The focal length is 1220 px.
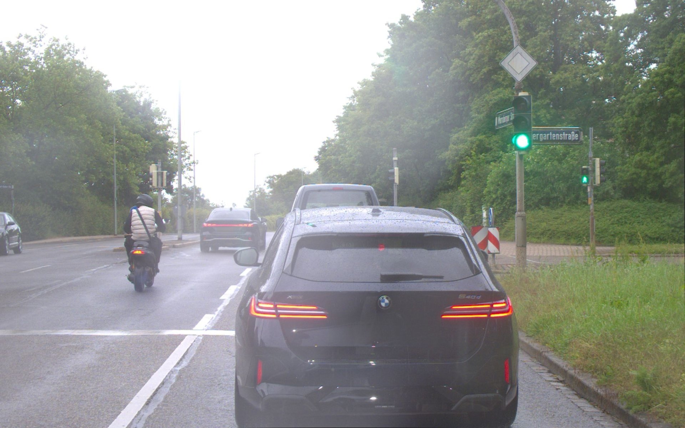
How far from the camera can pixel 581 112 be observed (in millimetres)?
55706

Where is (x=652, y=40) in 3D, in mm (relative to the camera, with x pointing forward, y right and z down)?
(50064, 12795, -6893)

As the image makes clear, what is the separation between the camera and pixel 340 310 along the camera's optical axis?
7.21 m

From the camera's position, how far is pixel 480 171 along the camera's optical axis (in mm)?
53399

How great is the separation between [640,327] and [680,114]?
129 ft

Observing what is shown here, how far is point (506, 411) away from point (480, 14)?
2331 inches

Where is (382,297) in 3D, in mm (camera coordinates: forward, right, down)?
(7231, 251, 516)

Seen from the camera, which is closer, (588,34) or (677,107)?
(677,107)

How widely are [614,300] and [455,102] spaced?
51.3m

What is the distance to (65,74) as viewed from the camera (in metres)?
77.2

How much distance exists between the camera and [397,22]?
70.9 meters

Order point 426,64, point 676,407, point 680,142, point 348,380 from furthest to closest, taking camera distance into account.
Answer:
1. point 426,64
2. point 680,142
3. point 676,407
4. point 348,380

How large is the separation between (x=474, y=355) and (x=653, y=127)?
43.4 meters

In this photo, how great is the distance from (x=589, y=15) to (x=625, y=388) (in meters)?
50.6

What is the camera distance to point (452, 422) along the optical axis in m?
7.15

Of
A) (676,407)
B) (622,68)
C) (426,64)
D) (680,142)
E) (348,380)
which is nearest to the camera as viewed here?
(348,380)

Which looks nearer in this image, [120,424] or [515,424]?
[515,424]

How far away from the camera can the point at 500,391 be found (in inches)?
285

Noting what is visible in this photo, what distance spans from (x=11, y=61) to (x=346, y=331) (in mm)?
64650

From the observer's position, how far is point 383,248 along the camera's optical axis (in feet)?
23.8

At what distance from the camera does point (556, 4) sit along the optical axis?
203ft

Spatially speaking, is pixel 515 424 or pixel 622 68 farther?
pixel 622 68

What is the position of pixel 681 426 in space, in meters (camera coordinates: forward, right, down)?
(7.83, 2.18, 1.38)
